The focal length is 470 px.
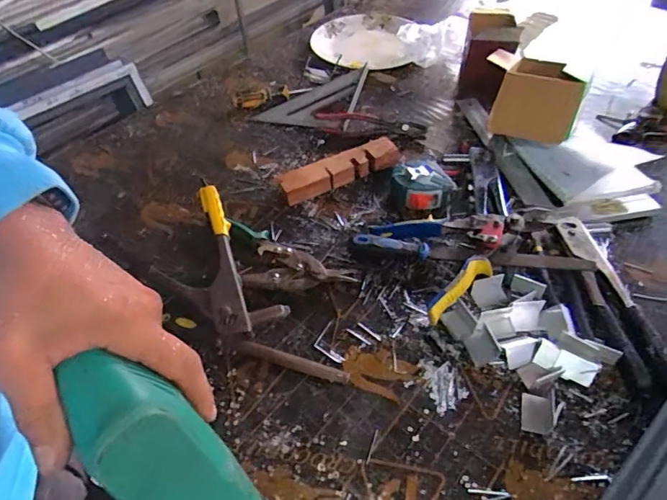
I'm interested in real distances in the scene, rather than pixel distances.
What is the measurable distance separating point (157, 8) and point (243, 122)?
1052 millimetres

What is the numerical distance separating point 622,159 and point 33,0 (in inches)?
59.01

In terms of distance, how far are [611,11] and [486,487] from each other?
121.5 centimetres

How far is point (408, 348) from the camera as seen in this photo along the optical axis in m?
0.541

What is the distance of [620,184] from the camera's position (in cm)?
67.6

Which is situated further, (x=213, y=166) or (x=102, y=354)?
(x=213, y=166)

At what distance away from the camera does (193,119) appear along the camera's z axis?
85.6 cm

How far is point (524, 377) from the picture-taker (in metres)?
0.513

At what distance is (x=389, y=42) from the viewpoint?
1047 mm

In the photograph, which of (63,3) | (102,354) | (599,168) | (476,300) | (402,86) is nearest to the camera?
(102,354)

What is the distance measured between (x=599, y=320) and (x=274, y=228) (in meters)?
0.430

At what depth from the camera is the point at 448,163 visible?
75.4 centimetres

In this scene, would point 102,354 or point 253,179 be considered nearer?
point 102,354

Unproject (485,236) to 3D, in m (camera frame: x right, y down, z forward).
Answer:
(0.192, -0.017, 0.596)

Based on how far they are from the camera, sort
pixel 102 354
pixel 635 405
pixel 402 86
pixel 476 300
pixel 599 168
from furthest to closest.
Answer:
pixel 402 86, pixel 599 168, pixel 476 300, pixel 635 405, pixel 102 354

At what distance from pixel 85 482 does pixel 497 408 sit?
40.9 cm

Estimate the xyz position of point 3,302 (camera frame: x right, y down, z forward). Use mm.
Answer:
(-174, 28, 249)

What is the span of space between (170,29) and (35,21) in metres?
0.511

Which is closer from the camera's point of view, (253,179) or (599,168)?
(599,168)

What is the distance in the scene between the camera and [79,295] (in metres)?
0.263

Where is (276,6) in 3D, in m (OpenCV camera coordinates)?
(-0.229, -0.980, 1.895)

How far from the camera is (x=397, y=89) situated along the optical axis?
0.918 m

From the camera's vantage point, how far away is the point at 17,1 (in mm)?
1269
